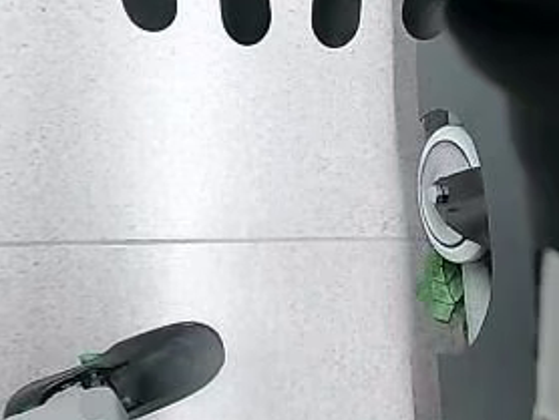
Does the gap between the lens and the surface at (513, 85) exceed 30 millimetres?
Yes.
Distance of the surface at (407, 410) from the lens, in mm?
631 millimetres.
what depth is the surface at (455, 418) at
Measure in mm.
621 millimetres.
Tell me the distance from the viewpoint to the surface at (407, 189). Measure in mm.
679 millimetres.
